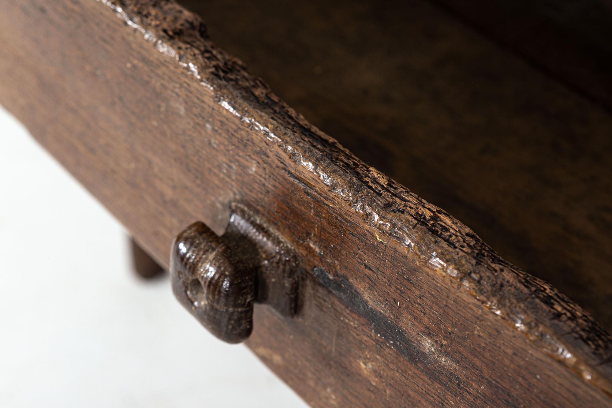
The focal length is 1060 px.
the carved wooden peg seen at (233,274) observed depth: 0.335m.
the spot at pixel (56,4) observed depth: 0.389m.
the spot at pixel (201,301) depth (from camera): 0.348m.
